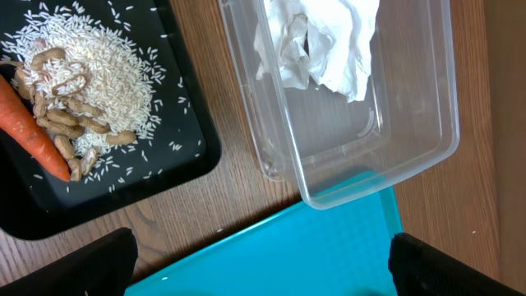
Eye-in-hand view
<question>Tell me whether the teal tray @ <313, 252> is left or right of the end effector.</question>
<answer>right</answer>
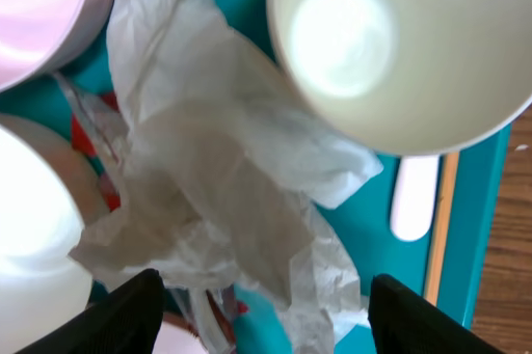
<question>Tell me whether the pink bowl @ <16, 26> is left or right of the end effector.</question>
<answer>left</answer>
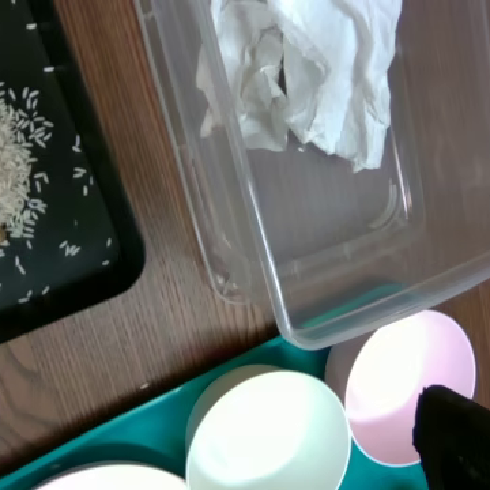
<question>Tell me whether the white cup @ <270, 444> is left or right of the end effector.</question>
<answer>right</answer>
